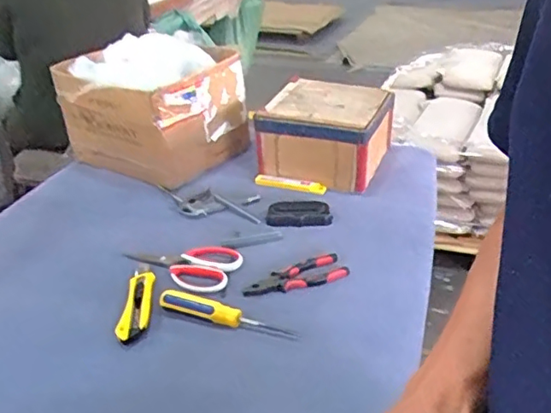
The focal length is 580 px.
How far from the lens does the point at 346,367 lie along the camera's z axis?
731mm

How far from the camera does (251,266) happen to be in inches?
34.71

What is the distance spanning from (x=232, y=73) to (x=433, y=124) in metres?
1.178

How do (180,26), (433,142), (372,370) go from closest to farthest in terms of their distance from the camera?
(372,370) → (433,142) → (180,26)

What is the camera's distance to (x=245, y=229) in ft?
3.189

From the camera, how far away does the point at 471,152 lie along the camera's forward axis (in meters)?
1.943

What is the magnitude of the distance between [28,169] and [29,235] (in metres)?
1.163

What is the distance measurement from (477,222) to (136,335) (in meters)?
1.577

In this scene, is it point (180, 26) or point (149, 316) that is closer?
point (149, 316)

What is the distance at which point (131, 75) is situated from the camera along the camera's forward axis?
113.0 cm

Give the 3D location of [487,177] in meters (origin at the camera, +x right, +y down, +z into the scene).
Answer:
(0.713, -0.099, 1.926)

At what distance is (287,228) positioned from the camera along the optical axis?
96.1cm

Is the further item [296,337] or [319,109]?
[319,109]

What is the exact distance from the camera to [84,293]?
88.5 centimetres

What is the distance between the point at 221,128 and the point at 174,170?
0.124m

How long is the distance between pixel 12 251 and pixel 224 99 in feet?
1.503

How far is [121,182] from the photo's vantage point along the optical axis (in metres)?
1.142

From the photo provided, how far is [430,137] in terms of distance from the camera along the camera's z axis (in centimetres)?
200.9

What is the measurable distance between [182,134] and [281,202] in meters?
0.221

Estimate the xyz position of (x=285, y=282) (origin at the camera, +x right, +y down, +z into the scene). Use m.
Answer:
(0.015, 0.111, 0.847)

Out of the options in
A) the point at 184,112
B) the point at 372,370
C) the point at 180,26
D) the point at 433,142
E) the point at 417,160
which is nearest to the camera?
the point at 372,370

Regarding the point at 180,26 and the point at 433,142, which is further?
the point at 180,26

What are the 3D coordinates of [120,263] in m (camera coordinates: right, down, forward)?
(-0.247, 0.091, 0.934)
